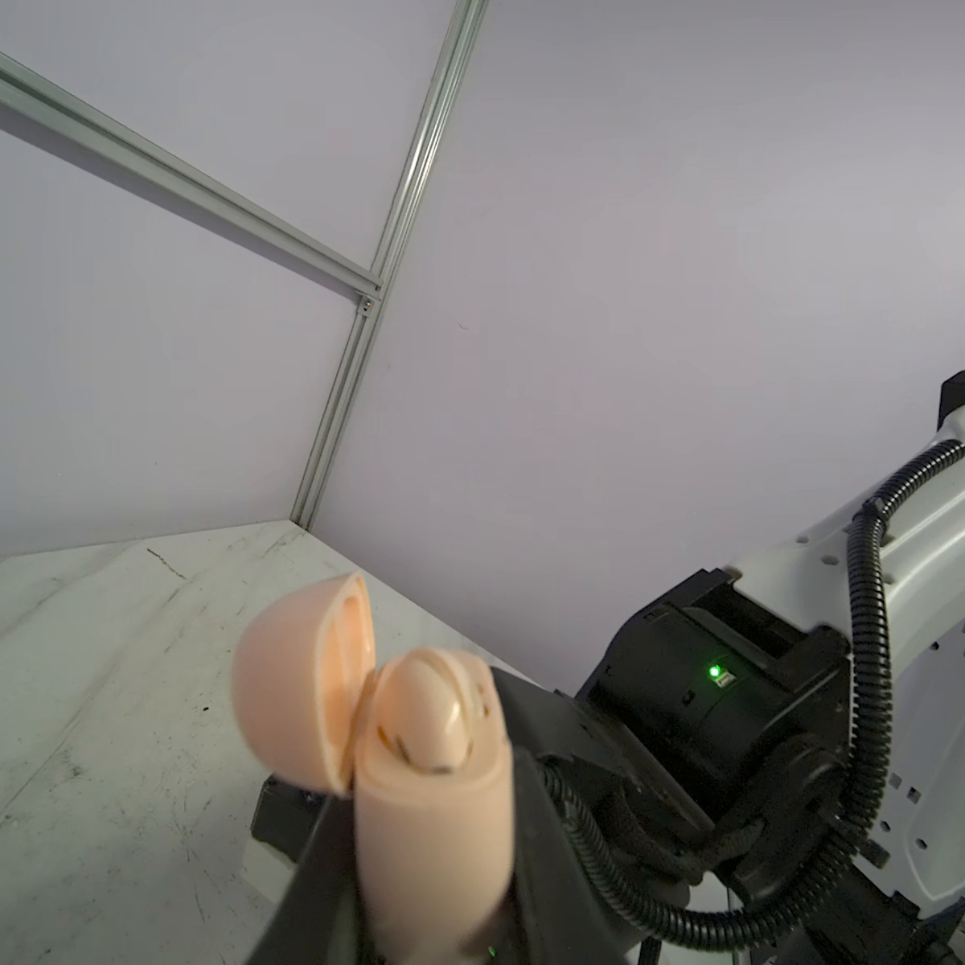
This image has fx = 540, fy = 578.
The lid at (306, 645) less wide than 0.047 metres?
Yes.

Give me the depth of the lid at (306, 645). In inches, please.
3.0 inches.

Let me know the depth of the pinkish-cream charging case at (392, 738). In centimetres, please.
7.3 centimetres.

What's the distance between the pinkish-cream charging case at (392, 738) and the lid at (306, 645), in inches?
0.7 inches.

